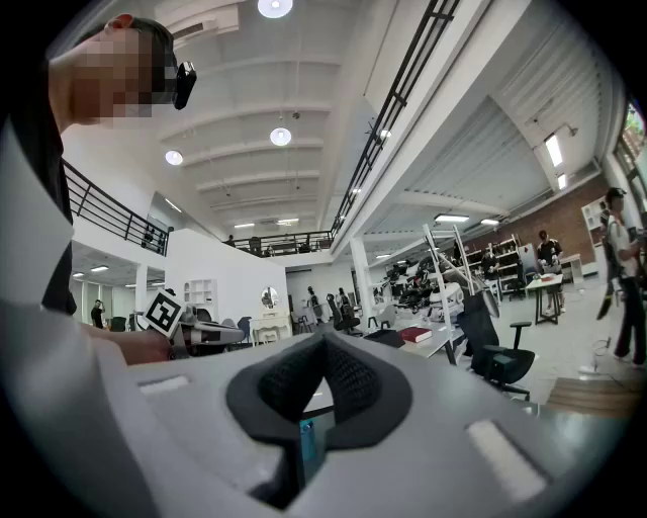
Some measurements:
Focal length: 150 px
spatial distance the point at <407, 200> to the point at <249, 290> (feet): 14.2
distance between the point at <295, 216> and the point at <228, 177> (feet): 14.7
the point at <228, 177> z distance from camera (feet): 18.6
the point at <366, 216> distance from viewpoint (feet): 9.2
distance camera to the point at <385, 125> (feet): 6.3
